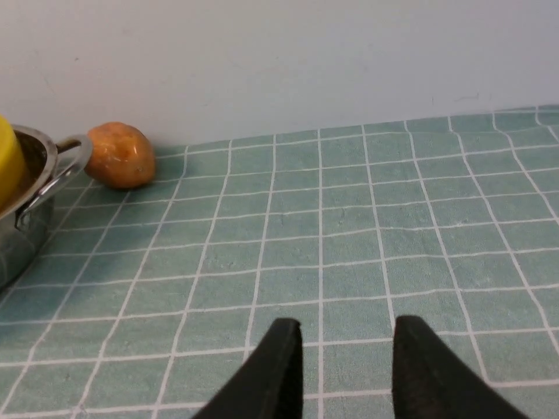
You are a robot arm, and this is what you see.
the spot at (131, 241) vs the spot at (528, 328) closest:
The spot at (528, 328).
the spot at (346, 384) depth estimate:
31 cm.
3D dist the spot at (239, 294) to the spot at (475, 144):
29 cm.
